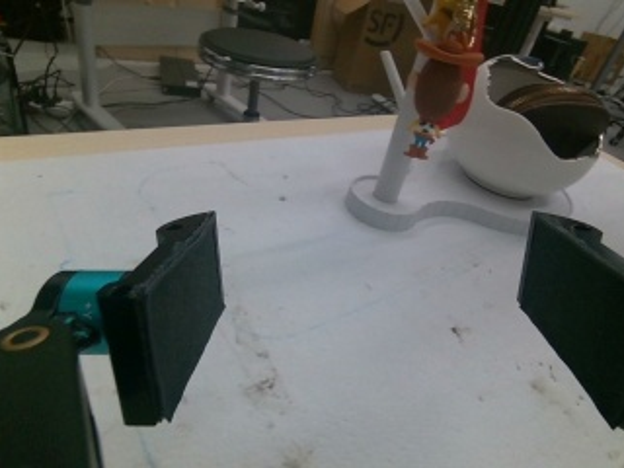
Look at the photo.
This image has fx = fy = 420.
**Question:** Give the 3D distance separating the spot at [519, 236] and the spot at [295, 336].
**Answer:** 23.4 centimetres

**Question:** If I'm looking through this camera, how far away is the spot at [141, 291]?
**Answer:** 6.8 centimetres

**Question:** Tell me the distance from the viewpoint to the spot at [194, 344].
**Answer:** 8.5 centimetres

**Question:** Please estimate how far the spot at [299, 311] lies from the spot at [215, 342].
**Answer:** 4.9 centimetres

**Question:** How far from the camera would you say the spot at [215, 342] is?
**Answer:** 20.8 centimetres

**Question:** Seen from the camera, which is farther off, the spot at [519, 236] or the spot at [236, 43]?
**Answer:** the spot at [236, 43]

